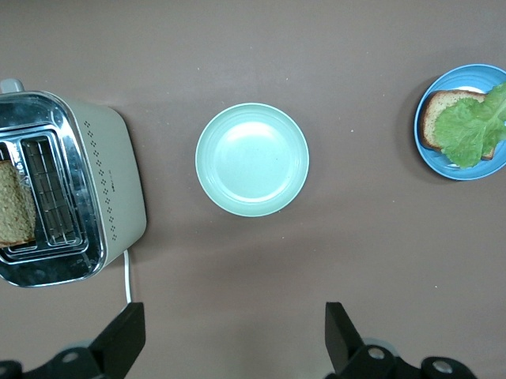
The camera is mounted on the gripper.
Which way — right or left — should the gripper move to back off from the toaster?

right

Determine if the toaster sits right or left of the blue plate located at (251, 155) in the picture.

left

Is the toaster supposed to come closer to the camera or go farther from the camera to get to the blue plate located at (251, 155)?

farther

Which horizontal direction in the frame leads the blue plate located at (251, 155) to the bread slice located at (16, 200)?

left

